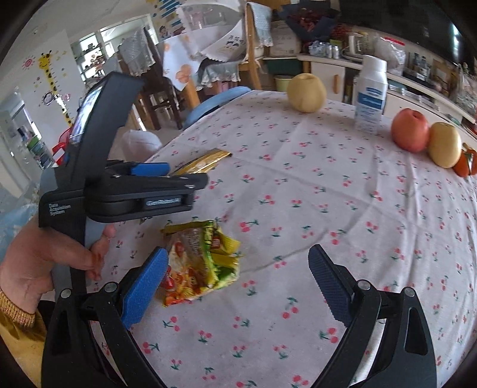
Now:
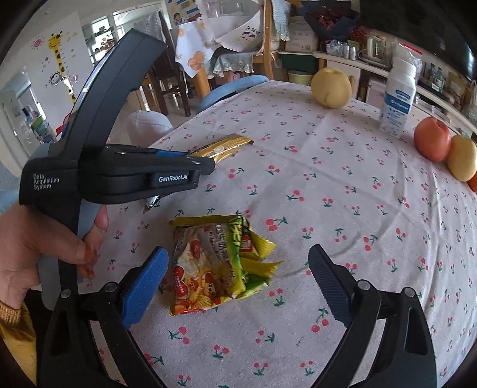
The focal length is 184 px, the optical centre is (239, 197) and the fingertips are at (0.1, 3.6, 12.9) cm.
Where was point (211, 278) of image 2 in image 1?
[193, 272]
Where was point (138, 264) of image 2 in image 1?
[136, 267]
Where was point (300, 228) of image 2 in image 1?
[270, 228]
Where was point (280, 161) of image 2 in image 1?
[254, 170]
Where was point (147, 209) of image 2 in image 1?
[143, 220]
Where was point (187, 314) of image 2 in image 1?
[176, 304]
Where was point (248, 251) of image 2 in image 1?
[217, 248]
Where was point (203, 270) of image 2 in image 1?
[186, 267]
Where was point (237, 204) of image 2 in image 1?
[216, 211]
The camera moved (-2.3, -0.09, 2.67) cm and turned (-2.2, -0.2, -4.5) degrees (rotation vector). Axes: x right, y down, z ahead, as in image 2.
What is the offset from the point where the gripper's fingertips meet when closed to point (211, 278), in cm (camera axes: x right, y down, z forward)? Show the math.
Match in image 1: (193, 272)
Lens distortion: too large to triangulate
Depth by eye ≈ 11.2 cm
Right of the camera ≈ -1.8 cm
Down from the camera ≈ 5.3 cm
From the fingertips = (right, down, depth) - fingertips = (-1.8, 5.3, 11.2) - (0.1, 3.6, 12.9) = (-1.9, 1.7, -1.7) cm
If I closed now, would that point be between the fingertips? maybe
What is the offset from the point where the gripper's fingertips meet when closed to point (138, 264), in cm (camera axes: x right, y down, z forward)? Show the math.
Match in image 1: (136, 267)
Lens distortion: too large to triangulate
Depth by eye ≈ 14.2 cm
Right of the camera ≈ -9.3 cm
Down from the camera ≈ 6.1 cm
From the fingertips = (right, down, depth) - fingertips = (-9.3, 6.1, 14.2) - (0.1, 3.6, 12.9) = (-9.4, 2.5, 1.3) cm
If I closed now, would that point be between the fingertips? no
